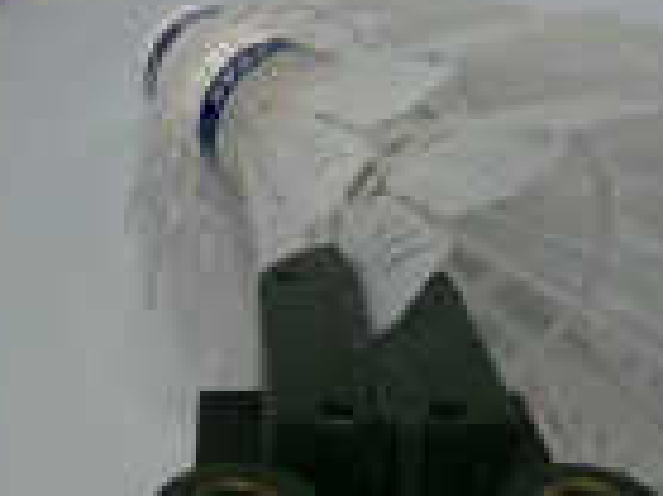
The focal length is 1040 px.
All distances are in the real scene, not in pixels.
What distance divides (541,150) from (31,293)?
105 mm

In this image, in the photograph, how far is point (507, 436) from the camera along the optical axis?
0.079 m

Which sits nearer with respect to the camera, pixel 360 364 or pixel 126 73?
pixel 360 364

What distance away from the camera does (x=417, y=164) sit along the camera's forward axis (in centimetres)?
12.1

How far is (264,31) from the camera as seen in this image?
0.544 ft

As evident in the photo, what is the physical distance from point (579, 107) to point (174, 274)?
0.075m

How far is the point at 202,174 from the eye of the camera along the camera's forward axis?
0.164m

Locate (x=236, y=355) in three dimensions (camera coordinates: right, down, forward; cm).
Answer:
(-1.5, 1.7, 15.9)

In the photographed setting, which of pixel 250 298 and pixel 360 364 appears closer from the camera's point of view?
pixel 360 364

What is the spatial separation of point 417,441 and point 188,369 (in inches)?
3.68

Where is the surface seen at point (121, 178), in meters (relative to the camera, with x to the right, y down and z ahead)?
(-0.041, -0.014, 0.202)

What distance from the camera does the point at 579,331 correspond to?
0.406 feet

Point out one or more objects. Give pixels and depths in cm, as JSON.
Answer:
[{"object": "shuttlecock", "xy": [512, 250], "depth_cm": 13.1}]

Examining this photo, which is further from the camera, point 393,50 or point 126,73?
point 126,73

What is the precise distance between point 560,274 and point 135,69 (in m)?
0.125

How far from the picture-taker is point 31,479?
0.533ft

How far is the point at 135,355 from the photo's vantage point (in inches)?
6.77

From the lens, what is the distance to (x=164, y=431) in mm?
160
